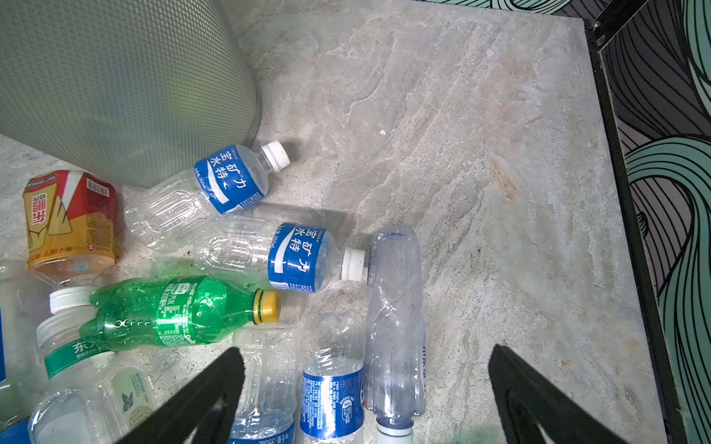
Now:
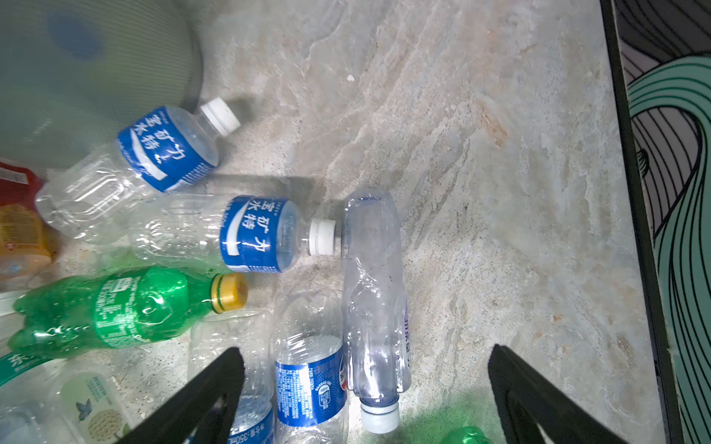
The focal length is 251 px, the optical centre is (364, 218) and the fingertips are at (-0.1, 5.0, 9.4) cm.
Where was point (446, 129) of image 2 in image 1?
[463, 180]
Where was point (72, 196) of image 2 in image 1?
[153, 210]
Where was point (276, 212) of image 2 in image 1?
[318, 239]
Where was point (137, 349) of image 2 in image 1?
[174, 353]
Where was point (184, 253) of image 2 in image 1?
[237, 267]
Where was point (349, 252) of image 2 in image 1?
[374, 280]
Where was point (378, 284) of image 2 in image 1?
[398, 313]
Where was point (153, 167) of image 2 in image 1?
[220, 192]
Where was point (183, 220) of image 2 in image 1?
[241, 238]
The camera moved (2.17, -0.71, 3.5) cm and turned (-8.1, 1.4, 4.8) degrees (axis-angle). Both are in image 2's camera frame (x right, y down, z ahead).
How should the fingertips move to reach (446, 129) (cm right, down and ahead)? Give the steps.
Match in image 1: (463, 180)
Lens distortion: small
With the camera's turn undone = (463, 180) rotated by (8.1, -1.4, -4.8) degrees = (454, 135)
Disparity in x = 454 - 446 = 8 px, too small to triangulate
Estimated depth ~ 28.4 cm
Right of the camera ~ 9.2 cm
Down from the camera ~ -9.4 cm
From the fingertips = (right, down, depth) - fingertips = (9.2, -9.4, 28.4) - (-0.1, 5.0, 9.4) = (9.3, -14.4, 19.0) cm
Between the fingers? no
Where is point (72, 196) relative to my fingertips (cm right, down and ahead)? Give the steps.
Match in image 1: (153, 210)
Lens distortion: small
With the camera's turn undone = (153, 210) rotated by (8.1, -1.4, -4.8) degrees = (139, 192)
Disparity in x = 139 - 72 = 67 px
Pixels from centre = 139 - 364 = -225 px
Depth = (focal length * move right - pixels from centre * move ahead) / disparity = (251 * 2.17 - (-225) * 3.5) / 67 = (544.67 - (-787.5)) / 67 = 1332.17 / 67 = 19.9 cm
Right of the camera ~ -23.4 cm
Down from the camera ~ -1.6 cm
From the fingertips = (right, down, depth) - fingertips = (-23.4, -1.6, 19.9) - (-0.1, 5.0, 9.4) = (-23.3, -6.6, 10.5) cm
Between the fingers? no
